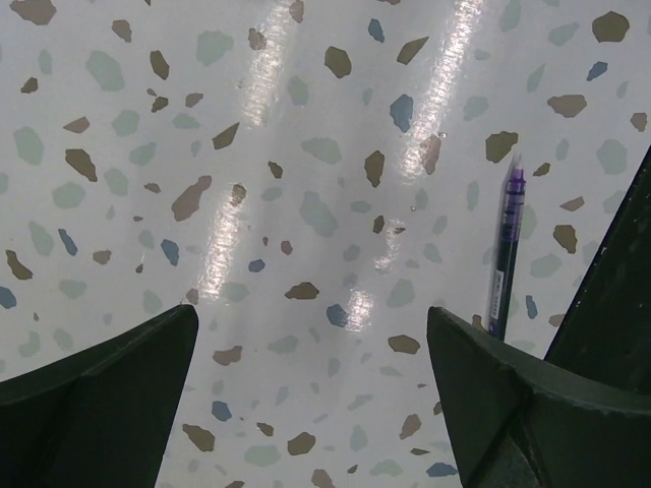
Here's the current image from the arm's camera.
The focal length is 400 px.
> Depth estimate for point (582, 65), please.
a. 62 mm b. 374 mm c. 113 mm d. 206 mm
d
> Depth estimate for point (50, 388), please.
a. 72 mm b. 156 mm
a
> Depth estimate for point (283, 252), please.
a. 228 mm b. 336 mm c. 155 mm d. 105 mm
a
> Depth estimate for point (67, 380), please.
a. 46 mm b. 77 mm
b
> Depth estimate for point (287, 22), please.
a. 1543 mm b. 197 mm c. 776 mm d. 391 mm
b
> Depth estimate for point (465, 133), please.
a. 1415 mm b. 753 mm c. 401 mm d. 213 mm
d
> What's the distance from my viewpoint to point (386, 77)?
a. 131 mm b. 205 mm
b
